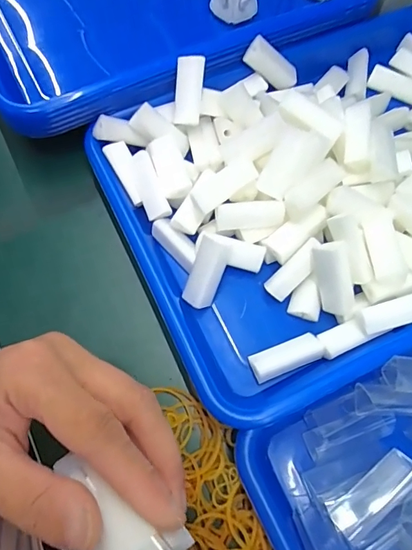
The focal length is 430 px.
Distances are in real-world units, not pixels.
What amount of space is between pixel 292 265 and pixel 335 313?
0.138 feet

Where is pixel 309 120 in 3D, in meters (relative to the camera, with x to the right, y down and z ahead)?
(0.069, -0.104, 0.286)

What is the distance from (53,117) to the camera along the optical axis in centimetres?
30.1

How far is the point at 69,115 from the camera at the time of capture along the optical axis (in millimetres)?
304

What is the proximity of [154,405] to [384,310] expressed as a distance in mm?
157

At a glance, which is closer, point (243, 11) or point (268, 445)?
point (268, 445)

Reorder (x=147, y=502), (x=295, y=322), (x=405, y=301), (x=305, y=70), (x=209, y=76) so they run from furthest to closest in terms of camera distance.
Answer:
(x=305, y=70) → (x=209, y=76) → (x=295, y=322) → (x=405, y=301) → (x=147, y=502)

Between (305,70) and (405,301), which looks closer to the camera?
(405,301)

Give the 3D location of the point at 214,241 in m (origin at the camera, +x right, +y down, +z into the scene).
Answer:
(0.005, -0.021, 0.269)

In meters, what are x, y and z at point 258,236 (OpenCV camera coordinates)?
(0.037, -0.027, 0.298)

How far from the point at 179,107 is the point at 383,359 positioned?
223 mm

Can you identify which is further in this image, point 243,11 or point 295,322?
point 243,11

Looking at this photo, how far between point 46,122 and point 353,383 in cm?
26.9

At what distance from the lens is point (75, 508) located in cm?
14.8

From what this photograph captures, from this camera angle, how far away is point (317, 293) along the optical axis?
285 millimetres

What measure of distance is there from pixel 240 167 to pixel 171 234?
0.07m

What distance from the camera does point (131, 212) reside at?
305mm

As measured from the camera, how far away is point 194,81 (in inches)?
12.06

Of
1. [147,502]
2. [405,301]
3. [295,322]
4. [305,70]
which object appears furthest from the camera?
[305,70]

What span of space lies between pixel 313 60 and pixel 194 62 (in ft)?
0.40

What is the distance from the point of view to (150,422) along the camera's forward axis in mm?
180

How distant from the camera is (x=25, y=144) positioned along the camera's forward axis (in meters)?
0.32

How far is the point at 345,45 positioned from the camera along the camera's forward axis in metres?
0.37
